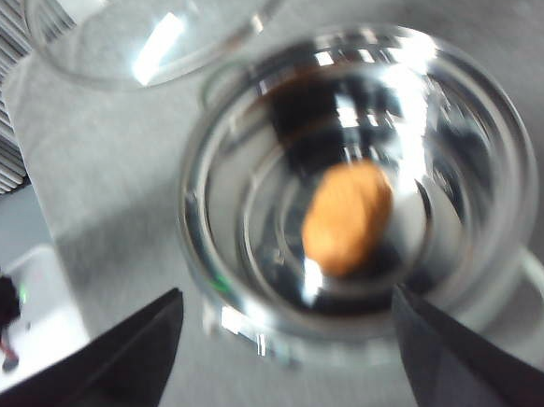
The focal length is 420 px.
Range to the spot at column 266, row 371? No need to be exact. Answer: roughly 15 inches
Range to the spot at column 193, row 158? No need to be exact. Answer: roughly 13 inches
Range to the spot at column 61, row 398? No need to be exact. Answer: roughly 3 inches
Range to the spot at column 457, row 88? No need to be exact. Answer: roughly 11 inches
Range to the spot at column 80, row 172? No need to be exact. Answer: roughly 21 inches
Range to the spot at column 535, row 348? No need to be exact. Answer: roughly 13 inches
